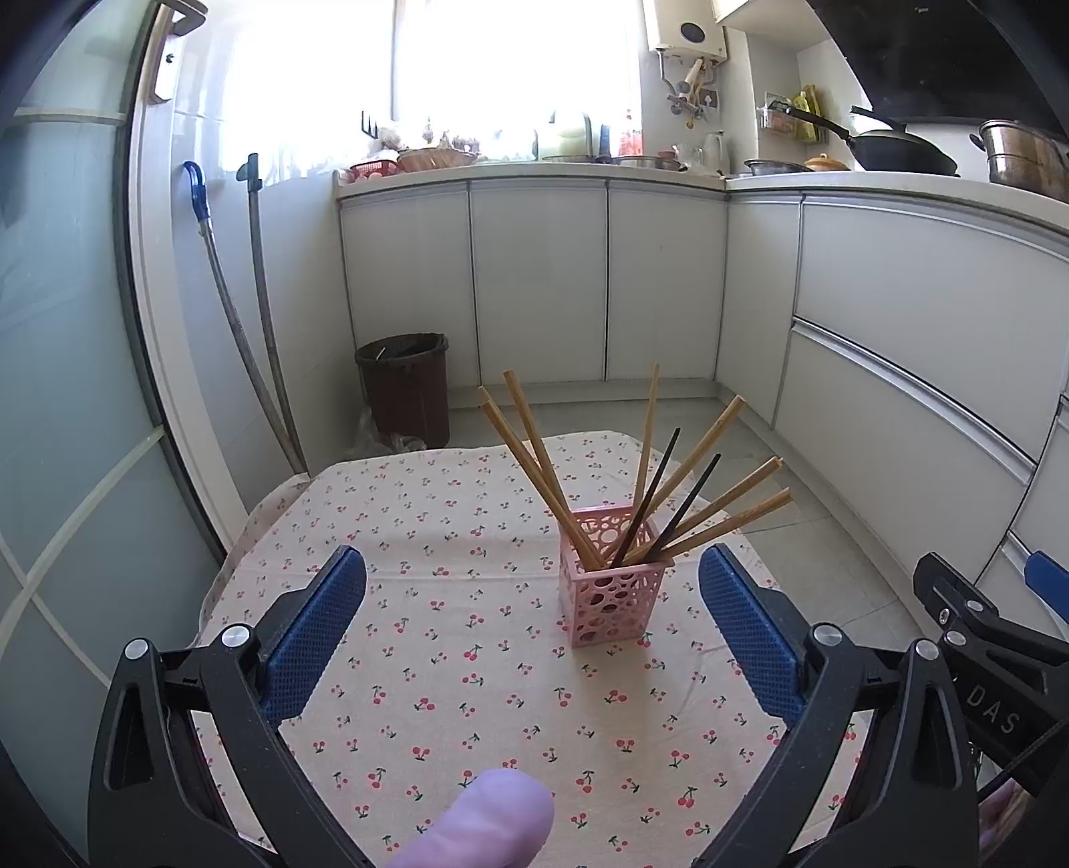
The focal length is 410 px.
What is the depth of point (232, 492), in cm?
44.2
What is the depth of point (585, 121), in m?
1.231
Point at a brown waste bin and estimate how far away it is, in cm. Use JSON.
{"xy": [402, 368], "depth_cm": 96.6}
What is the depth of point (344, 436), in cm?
108.7
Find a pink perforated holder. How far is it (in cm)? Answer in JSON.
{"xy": [606, 604], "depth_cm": 29.5}
